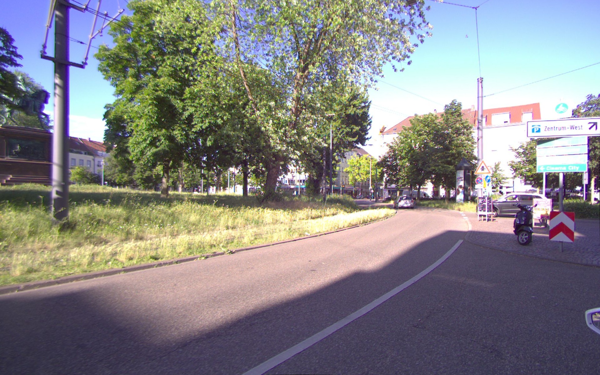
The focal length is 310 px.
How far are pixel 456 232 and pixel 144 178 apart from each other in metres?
80.8

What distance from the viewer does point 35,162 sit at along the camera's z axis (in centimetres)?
3025

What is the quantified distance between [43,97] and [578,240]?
43226 mm

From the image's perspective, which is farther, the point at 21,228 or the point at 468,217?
the point at 468,217

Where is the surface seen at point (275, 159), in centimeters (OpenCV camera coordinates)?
(-163, -175, 1851)

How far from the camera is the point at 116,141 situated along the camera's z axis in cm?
2551

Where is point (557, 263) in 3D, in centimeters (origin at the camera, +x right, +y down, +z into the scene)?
(547, 151, 658)

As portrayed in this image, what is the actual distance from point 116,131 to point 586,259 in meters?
29.5

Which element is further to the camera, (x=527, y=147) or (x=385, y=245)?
(x=527, y=147)

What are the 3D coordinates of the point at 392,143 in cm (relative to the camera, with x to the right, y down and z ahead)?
(1651, -813, 5621)

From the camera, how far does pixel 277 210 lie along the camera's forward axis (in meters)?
17.0

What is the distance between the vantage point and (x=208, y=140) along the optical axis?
22.2 metres

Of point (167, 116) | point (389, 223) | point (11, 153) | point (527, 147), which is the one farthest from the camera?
point (527, 147)

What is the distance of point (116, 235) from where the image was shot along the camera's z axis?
9.39 meters

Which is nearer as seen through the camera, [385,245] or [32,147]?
[385,245]

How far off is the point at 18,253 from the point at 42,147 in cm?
3177

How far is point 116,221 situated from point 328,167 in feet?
132

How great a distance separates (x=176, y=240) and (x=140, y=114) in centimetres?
1492

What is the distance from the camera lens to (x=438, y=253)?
732 cm

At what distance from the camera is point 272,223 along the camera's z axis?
1419cm

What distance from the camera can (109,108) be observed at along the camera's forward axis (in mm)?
23464

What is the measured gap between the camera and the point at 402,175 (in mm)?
53940

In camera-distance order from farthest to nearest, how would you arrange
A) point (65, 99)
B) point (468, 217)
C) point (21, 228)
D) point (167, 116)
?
1. point (167, 116)
2. point (468, 217)
3. point (65, 99)
4. point (21, 228)
